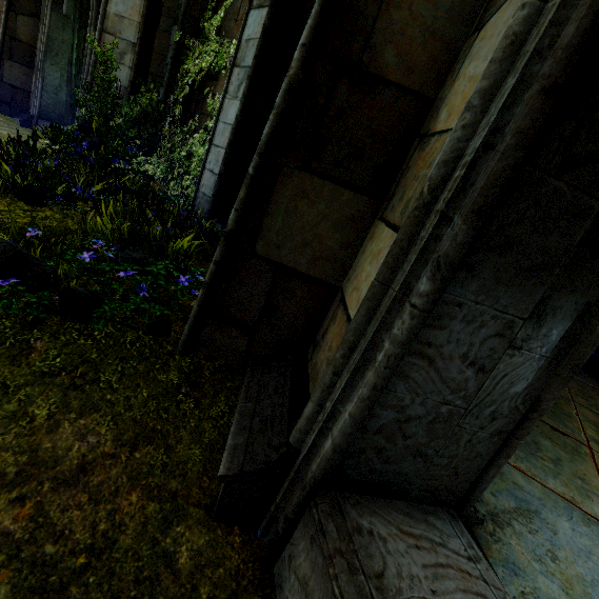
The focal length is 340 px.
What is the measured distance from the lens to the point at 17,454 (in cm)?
142

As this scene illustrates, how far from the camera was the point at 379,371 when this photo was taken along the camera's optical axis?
3.58 ft

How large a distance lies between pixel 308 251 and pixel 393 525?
141cm

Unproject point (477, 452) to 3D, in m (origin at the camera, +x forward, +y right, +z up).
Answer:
(1.32, 0.71, -0.61)

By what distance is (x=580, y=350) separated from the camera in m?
1.14

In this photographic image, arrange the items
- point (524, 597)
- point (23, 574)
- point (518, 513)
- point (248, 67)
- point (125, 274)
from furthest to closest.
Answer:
point (248, 67) → point (125, 274) → point (518, 513) → point (524, 597) → point (23, 574)

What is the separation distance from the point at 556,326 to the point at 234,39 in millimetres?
7411

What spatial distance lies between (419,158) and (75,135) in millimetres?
6310

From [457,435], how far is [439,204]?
86cm

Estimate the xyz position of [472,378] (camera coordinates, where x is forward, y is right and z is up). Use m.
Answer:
(1.17, 0.61, -0.28)

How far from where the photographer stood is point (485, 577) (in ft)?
3.95

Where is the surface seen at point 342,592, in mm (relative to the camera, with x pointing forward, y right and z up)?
(1025, 136, -917)

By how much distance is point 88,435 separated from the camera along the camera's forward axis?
1.60m

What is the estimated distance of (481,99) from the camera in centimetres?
98

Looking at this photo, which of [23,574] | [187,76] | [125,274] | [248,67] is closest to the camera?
[23,574]

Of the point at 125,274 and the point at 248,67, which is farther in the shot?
the point at 248,67

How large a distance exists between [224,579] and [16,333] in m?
1.68

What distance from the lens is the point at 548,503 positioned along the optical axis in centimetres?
211

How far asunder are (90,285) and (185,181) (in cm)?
462

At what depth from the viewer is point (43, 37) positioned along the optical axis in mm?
8390

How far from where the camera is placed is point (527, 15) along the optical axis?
35.9 inches

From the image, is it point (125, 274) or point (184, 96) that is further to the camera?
point (184, 96)

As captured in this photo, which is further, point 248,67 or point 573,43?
point 248,67
